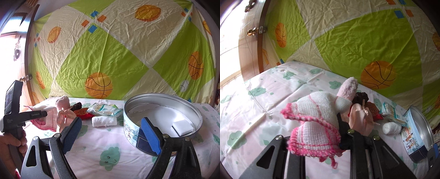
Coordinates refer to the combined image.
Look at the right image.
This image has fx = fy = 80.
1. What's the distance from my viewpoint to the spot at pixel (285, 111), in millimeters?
Looks like 75mm.
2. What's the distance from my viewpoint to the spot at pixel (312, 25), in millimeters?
Looks like 263mm.
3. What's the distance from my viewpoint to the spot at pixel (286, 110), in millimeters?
Looks like 76mm.
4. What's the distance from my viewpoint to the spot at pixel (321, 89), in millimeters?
Looks like 276mm.
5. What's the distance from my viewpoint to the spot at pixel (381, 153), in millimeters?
Looks like 46mm.
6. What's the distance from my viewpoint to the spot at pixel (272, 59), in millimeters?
Looks like 505mm.
